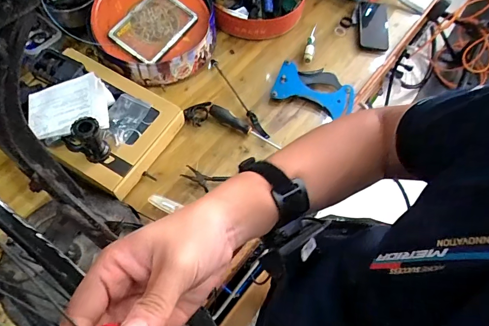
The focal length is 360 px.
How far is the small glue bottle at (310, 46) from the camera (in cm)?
94.0
